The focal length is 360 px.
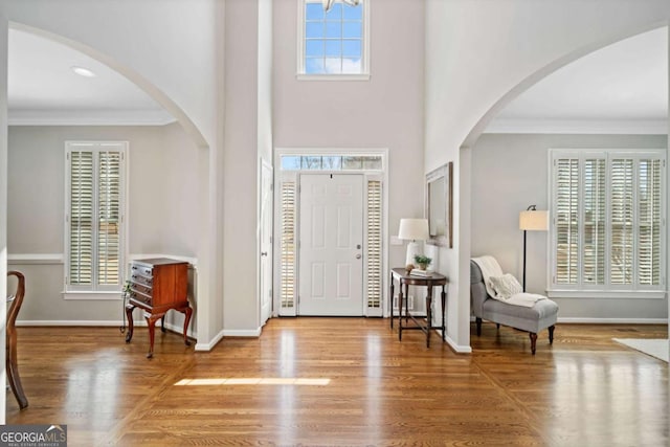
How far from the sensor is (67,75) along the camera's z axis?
11.9 feet

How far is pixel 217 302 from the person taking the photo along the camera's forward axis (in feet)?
13.9

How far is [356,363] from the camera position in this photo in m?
3.53

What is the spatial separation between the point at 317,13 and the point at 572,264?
5.26 m

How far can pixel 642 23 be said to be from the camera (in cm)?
181

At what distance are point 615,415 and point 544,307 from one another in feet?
4.92

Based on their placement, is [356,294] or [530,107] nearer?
[530,107]

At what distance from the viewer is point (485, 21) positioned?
10.8ft

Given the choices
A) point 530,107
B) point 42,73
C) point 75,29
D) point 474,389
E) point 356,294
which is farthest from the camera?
point 356,294

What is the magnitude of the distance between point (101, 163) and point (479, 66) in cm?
469

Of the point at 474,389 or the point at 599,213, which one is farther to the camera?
the point at 599,213

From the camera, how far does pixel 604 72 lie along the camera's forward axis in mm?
3574

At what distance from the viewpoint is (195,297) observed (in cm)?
425

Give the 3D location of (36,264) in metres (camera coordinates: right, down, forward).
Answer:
(-3.92, 0.54, 4.78)

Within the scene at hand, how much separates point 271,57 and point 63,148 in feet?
10.1

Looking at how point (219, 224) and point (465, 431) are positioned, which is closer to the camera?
point (465, 431)

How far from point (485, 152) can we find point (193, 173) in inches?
155

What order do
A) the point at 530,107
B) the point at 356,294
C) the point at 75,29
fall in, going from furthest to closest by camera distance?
the point at 356,294, the point at 530,107, the point at 75,29

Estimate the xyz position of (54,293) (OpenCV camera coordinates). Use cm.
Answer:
(-368, 92, 478)

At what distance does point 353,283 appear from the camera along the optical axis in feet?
17.7

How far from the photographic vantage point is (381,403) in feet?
9.03

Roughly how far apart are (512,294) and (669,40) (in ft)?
10.7

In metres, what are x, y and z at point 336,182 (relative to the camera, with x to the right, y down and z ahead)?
(0.02, -0.61, 5.42)
